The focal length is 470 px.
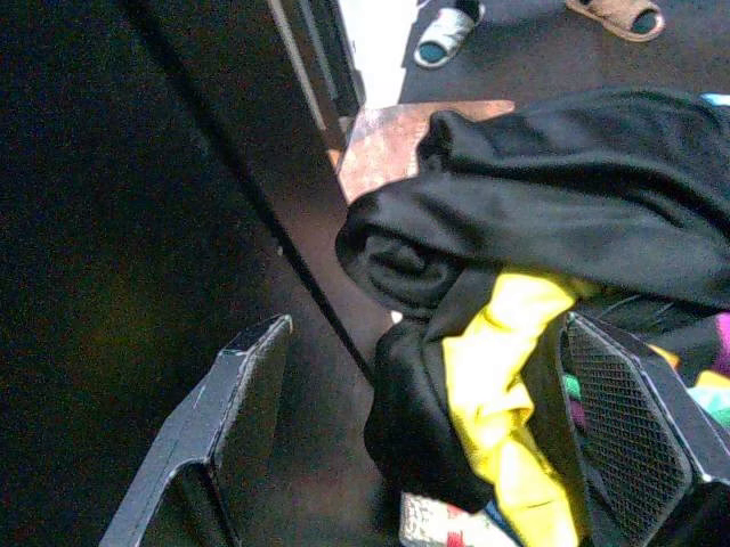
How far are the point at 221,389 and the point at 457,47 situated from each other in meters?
1.277

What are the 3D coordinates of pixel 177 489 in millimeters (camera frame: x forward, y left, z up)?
(66, 27, -30)

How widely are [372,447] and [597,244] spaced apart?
0.176 metres

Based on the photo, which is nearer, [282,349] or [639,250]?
[282,349]

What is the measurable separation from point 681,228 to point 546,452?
4.16 inches

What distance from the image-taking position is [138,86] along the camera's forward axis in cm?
16.5

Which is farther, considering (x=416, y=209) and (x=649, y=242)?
(x=416, y=209)

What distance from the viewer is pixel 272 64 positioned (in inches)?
10.38

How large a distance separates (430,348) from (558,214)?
0.080 metres

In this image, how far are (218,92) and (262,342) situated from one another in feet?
0.524

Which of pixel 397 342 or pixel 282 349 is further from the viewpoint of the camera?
pixel 397 342

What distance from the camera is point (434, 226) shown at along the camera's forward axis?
0.200 metres

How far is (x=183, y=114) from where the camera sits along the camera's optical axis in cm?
19.0

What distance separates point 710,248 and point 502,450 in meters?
0.106

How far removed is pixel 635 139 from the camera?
0.204m

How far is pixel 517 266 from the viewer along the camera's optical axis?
0.192m

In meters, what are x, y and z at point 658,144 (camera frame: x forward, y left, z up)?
(0.206, -0.128, 0.059)

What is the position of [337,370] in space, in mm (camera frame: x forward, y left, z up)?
(392, 26, -78)

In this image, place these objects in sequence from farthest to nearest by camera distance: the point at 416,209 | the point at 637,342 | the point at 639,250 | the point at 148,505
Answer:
the point at 416,209 → the point at 639,250 → the point at 637,342 → the point at 148,505

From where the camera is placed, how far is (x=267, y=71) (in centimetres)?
25.8

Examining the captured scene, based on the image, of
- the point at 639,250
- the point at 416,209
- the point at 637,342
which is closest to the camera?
the point at 637,342

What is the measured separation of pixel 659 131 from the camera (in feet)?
0.711

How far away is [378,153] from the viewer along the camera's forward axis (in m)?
1.048
